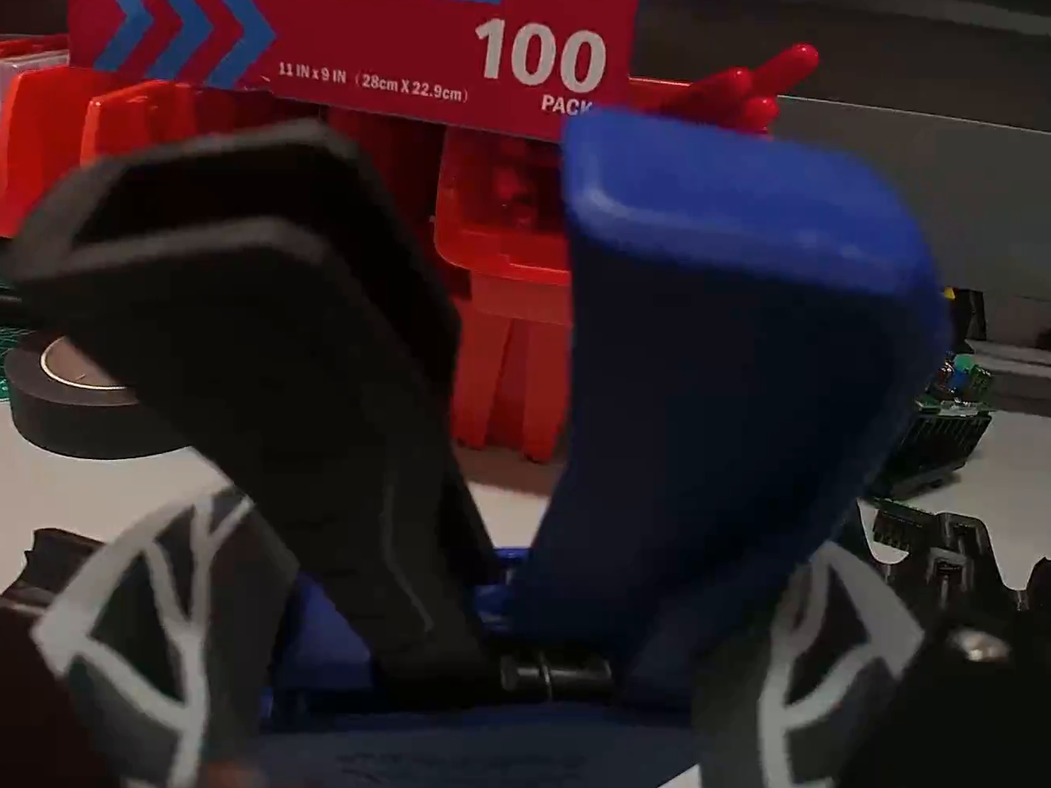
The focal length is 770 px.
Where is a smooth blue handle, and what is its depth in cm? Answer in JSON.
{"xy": [759, 313], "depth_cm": 5.6}
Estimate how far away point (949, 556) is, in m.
0.233
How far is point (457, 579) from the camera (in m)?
0.093
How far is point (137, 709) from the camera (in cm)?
6.8
